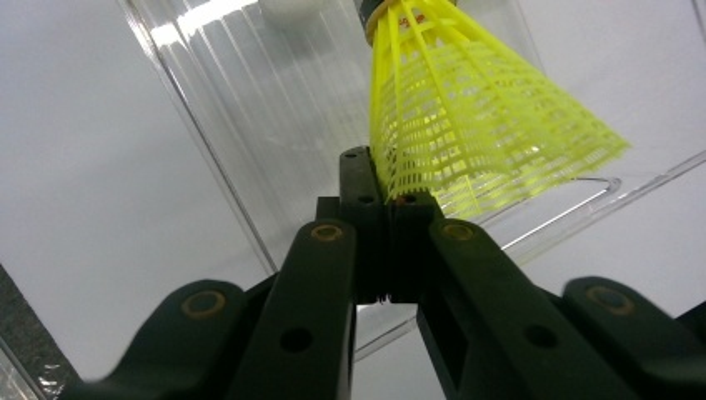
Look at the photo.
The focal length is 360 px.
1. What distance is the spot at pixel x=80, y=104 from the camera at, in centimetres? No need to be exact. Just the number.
17
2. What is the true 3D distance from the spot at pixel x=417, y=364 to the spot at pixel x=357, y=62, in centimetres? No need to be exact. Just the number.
19
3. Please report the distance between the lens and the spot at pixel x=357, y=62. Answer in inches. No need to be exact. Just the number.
8
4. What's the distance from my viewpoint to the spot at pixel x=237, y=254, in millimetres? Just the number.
202
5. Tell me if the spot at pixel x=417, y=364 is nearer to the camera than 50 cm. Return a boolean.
true
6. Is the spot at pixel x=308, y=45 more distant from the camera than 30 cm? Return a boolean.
false
